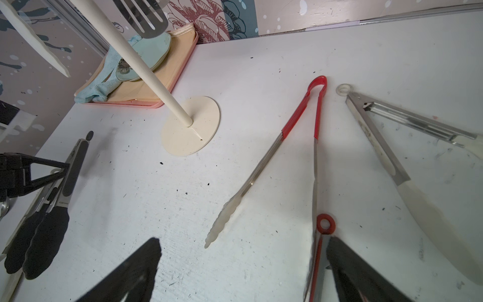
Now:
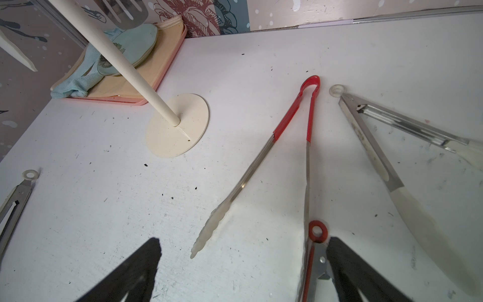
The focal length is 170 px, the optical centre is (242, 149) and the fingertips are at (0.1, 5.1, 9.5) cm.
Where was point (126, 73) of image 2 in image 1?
[145, 76]
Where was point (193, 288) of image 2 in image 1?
[206, 276]
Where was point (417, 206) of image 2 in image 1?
[424, 198]
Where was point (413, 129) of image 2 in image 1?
[420, 126]
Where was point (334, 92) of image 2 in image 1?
[341, 91]
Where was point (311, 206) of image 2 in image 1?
[319, 201]
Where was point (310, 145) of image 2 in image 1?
[317, 142]
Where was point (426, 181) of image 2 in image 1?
[434, 175]
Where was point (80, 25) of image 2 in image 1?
[108, 36]
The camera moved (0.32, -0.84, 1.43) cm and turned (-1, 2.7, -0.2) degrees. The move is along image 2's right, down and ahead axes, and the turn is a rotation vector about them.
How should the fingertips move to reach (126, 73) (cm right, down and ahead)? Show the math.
Same point in image 1: (145, 76)
Lens distortion: small
With the camera's turn undone = (145, 76) rotated by (1, -2.7, 0.2) degrees = (134, 70)
Parallax in x = 134 − 126 = 8 px, too small to triangulate
Estimated depth ≈ 23.3 cm
Right of the camera ≈ -16.0 cm
Down from the camera ≈ -9.8 cm
From the fingertips = (right, down, depth) − fingertips = (-16.0, -9.8, 23.3) − (0.1, 5.1, 9.5) = (-16.1, -14.9, 13.8) cm
Between the fingers? no
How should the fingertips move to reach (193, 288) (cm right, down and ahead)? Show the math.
Same point in image 1: (206, 276)
Lens distortion: small
With the camera's turn undone = (206, 276) rotated by (1, -2.7, 0.2) degrees = (198, 273)
Parallax in y = 273 − 288 = -15 px
Pixels from centre = 273 − 149 = 124 px
Depth = (focal length × move down − pixels from centre × move ahead) ÷ parallax = (170 × (-0.84) − 124 × 1.43) ÷ (-15) = (-142.8 − 177.32) ÷ (-15) = -320.12 ÷ (-15) = 21.3 cm
Right of the camera ≈ -6.2 cm
Down from the camera ≈ 16.3 cm
From the fingertips = (right, down, depth) − fingertips = (-6.2, 16.3, 21.3) − (0.1, 5.1, 9.5) = (-6.3, 11.2, 11.8) cm
Between the fingers? no
